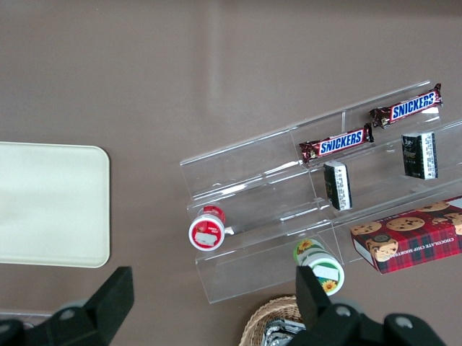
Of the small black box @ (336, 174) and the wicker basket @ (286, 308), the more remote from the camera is the wicker basket.
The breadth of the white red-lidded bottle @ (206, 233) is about 5 cm.
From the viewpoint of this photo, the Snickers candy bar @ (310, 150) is 50 cm away.
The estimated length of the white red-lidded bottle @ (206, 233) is 8 cm.
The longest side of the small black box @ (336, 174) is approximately 8 cm.
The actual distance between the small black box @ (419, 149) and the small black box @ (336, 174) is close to 13 cm.
